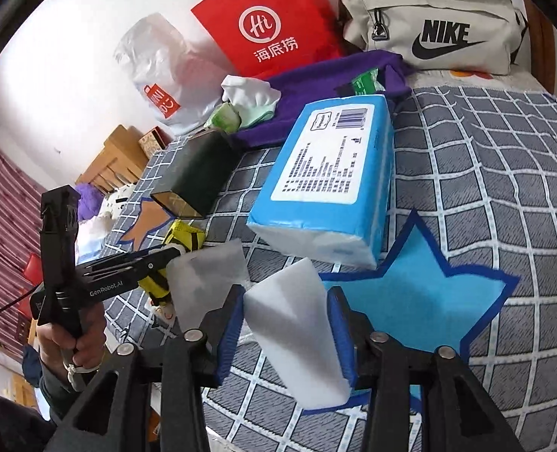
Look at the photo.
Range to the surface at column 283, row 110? Approx. 0.362 m
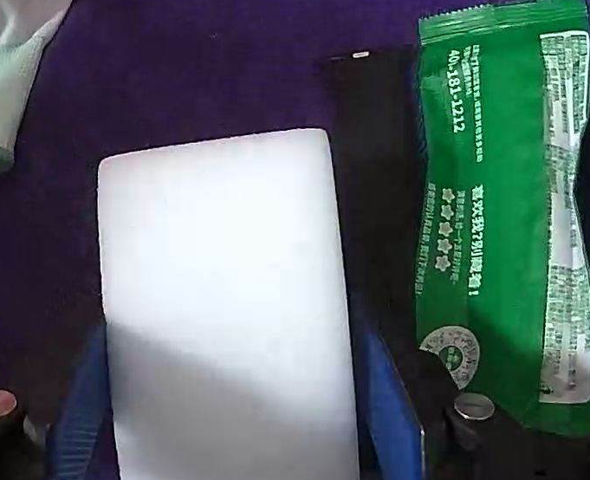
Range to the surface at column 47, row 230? Approx. 0.161 m
